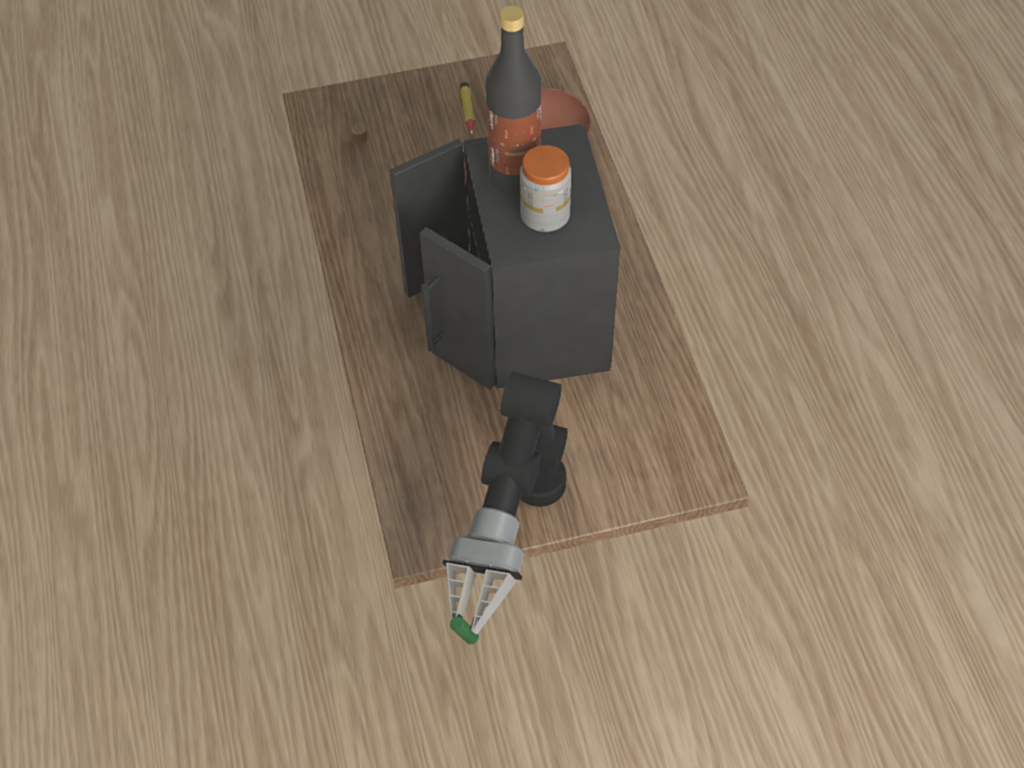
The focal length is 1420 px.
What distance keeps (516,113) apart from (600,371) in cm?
48.2

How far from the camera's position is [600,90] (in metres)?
3.655

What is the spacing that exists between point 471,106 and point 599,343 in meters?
0.620

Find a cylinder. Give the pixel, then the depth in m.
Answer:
(463,630), 1.819 m

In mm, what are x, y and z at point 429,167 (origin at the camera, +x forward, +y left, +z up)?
(2118, 123, 323)

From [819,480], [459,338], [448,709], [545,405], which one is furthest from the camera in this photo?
[819,480]

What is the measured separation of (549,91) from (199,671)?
4.236ft

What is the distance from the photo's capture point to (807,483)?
297.6cm

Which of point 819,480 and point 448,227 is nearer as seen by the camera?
point 448,227

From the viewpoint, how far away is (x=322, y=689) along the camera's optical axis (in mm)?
2729

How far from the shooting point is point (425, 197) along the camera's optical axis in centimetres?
216.4

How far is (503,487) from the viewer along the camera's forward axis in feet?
6.221

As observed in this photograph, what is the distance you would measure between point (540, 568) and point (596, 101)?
1.343 metres

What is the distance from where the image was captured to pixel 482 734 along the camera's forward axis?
2.673m

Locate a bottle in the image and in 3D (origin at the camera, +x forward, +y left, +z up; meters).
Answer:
(511, 105), at (1.918, 0.001, 0.376)

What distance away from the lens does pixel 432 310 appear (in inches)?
85.06

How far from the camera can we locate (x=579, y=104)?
2.524m

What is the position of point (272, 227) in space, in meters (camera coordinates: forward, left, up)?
(3.404, 0.574, 0.375)

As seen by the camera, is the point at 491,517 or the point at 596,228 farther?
the point at 596,228
